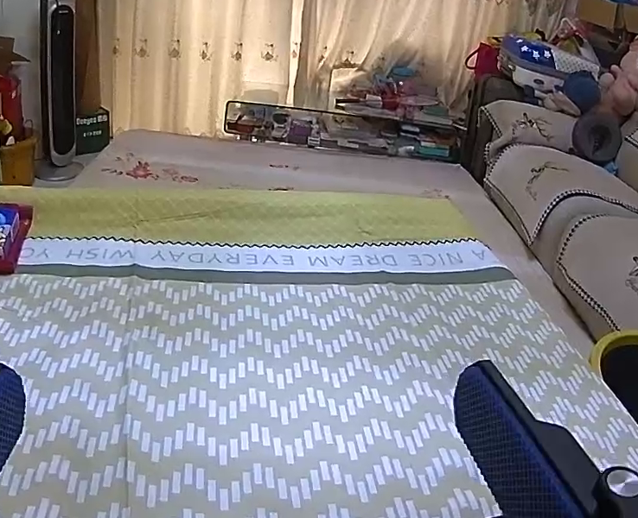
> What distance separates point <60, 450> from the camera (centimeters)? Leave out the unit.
28.9
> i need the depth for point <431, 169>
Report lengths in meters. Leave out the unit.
2.584
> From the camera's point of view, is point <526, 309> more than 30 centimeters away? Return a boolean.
true
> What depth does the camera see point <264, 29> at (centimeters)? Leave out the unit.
281.2
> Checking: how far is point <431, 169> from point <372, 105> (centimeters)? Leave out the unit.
52.3
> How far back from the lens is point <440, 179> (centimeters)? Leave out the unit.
246.0
